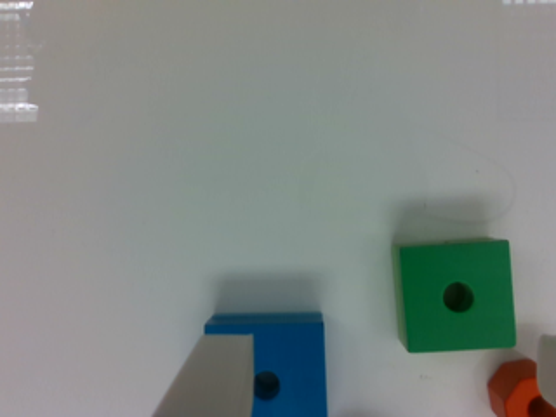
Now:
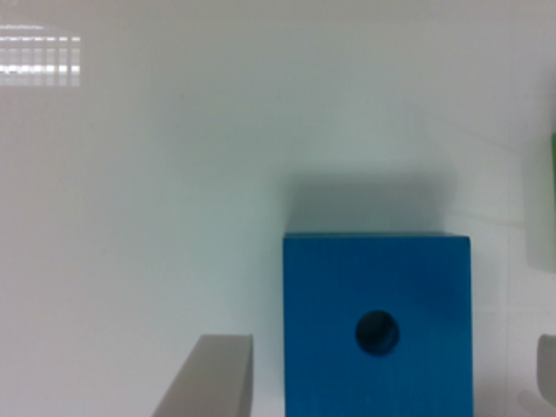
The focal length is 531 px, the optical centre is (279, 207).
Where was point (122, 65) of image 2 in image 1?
[103, 204]
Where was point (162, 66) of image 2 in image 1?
[129, 205]
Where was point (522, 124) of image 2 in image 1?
[369, 239]
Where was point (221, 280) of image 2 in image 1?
[170, 347]
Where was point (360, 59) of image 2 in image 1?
[260, 198]
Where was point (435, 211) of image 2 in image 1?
[313, 298]
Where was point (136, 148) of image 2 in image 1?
[112, 259]
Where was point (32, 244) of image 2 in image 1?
[45, 324]
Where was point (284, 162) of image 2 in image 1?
[211, 266]
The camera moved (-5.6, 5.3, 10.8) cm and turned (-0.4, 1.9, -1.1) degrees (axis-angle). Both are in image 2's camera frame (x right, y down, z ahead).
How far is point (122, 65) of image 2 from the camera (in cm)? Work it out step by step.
Match in image 1: (103, 204)
Lens distortion: small
With the camera's turn undone = (103, 204) rotated by (0.4, -1.9, 1.1) degrees = (83, 197)
Shift in y = 197 - 65 = 132 px
Pixels from centre = 197 - 207 = -10 px
Depth = (focal length * move down - pixels from centre * move ahead) / shift = (531 * 5.3 - (-10) * 10.8) / 132 = (2814.3 - (-108)) / 132 = 2922.3 / 132 = 22.1 cm
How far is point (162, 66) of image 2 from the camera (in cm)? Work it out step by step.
Match in image 1: (129, 205)
Lens distortion: small
With the camera's turn undone = (129, 205) rotated by (0.4, -1.9, 1.1) degrees = (110, 198)
Shift in y = 198 - 66 = 132 px
Pixels from centre = 198 - 207 = -9 px
Depth = (focal length * move down - pixels from centre * move ahead) / shift = (531 * 5.3 - (-9) * 10.8) / 132 = (2814.3 - (-97.2)) / 132 = 2911.5 / 132 = 22.1 cm
